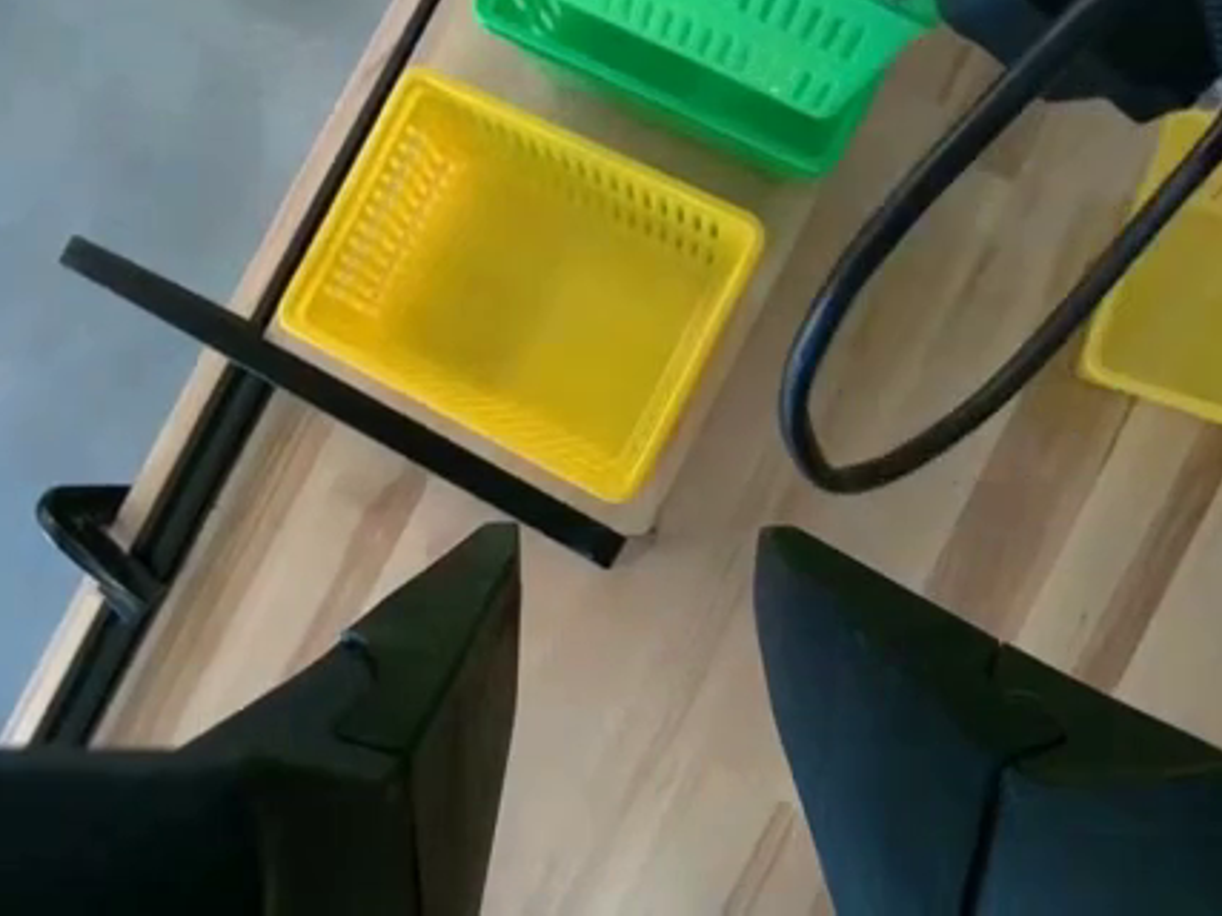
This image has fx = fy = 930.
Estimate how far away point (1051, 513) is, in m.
0.406
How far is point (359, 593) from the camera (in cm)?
45.6
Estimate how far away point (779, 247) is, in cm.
41.5
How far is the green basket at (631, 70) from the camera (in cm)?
41.5
